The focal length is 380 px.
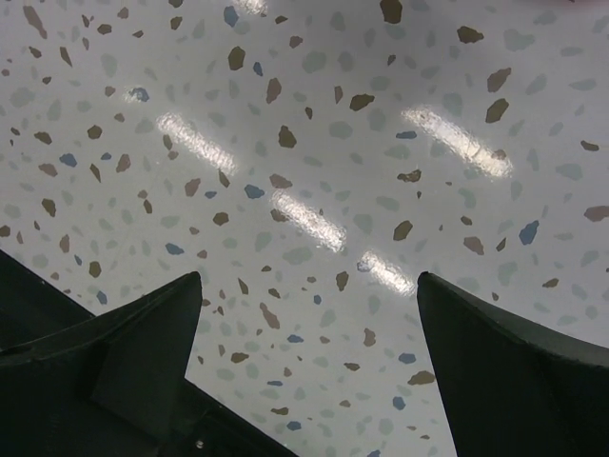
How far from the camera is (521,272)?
1.045ft

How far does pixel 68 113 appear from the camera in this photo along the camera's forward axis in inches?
13.81

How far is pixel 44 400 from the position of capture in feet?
0.203

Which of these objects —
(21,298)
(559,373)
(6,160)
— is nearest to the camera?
(559,373)

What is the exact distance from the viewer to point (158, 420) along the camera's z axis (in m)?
0.107

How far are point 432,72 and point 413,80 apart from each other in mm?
15

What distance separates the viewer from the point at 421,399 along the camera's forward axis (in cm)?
36.5

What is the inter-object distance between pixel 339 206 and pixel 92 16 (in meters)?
0.273

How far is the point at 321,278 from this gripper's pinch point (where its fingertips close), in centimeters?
20.3

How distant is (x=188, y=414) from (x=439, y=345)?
380mm

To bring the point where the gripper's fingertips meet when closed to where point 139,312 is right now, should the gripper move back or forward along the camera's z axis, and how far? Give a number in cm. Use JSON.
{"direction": "back", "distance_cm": 5.0}

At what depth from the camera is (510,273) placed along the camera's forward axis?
1.051 ft

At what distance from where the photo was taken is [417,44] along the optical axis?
0.288 meters

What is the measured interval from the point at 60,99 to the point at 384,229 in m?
0.326

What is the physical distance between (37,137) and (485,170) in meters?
0.417

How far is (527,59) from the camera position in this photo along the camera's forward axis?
0.913 feet

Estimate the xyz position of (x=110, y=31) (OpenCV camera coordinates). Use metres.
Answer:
(-0.177, -0.178, 0.325)

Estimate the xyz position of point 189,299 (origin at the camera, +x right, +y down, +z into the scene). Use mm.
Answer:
(-44, 23, 134)

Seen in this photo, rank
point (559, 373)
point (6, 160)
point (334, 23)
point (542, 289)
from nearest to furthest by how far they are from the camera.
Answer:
point (559, 373) → point (334, 23) → point (542, 289) → point (6, 160)

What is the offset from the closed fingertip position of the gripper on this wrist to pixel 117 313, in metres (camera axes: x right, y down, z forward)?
(-0.051, 0.003, -0.050)

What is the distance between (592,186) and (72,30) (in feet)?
1.509

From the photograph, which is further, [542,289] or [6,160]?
[6,160]

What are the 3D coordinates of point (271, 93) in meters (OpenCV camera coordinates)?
(-0.034, -0.119, 0.316)

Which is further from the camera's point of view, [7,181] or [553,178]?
[7,181]

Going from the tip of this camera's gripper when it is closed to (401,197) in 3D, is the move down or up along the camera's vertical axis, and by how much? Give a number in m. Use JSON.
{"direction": "up", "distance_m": 0.049}

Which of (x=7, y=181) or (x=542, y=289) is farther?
(x=7, y=181)

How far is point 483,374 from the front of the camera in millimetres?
92
